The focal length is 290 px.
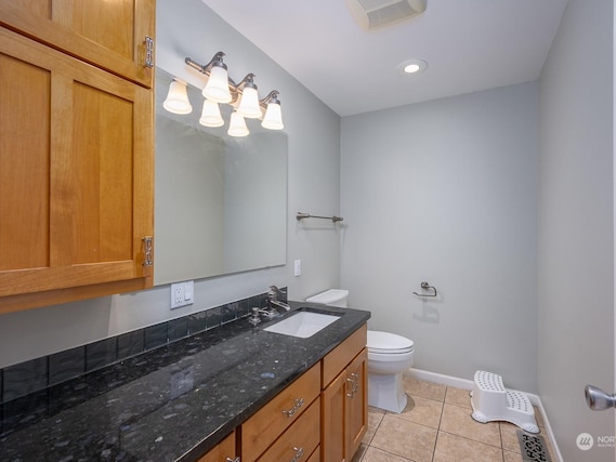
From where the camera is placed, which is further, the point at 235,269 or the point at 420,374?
the point at 420,374

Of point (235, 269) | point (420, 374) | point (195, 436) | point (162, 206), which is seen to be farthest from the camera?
point (420, 374)

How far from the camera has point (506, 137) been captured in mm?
2310

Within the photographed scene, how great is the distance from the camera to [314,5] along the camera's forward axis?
1.54 metres

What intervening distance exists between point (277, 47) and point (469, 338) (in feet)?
8.68

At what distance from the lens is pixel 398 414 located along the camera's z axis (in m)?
2.13

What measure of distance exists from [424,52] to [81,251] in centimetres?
215

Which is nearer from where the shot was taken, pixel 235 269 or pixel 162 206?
pixel 162 206

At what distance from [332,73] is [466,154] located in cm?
129

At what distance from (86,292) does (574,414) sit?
6.90 feet

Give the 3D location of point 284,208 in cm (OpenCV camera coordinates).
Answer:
(-17, -17, 214)

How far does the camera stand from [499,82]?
89.2 inches

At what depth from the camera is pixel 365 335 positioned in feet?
5.88

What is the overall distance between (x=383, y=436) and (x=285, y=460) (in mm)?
1166

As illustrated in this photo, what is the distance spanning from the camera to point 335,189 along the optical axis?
9.44ft

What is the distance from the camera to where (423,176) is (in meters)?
2.62

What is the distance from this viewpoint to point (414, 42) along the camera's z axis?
5.96 ft

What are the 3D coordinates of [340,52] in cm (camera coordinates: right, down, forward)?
(22, -118, 194)

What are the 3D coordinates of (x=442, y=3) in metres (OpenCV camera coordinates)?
(0.69, -1.17, 1.50)

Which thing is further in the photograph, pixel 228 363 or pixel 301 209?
pixel 301 209

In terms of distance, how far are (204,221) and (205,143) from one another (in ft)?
1.34

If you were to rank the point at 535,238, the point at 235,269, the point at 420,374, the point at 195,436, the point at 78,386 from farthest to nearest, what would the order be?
the point at 420,374 > the point at 535,238 > the point at 235,269 > the point at 78,386 > the point at 195,436

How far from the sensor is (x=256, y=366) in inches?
43.5
